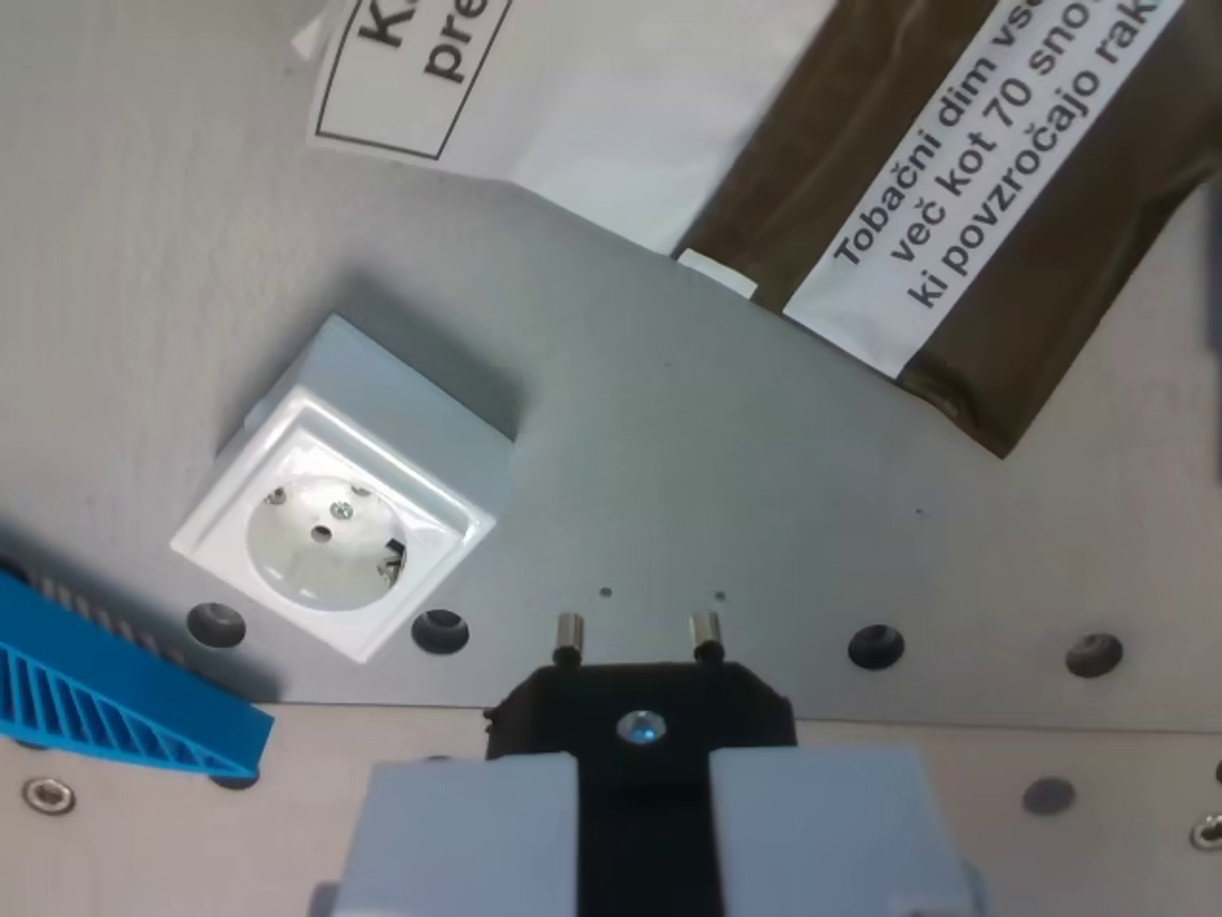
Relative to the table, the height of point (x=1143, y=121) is 23 millimeters.
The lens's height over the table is 301 millimeters.
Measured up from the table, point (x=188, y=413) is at 0 millimeters.
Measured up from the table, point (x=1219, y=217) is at 0 millimeters.
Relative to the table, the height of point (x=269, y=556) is 47 millimeters.
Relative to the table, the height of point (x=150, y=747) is 31 millimeters.
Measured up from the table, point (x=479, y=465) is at 25 millimeters.
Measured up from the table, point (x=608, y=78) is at 15 millimeters.
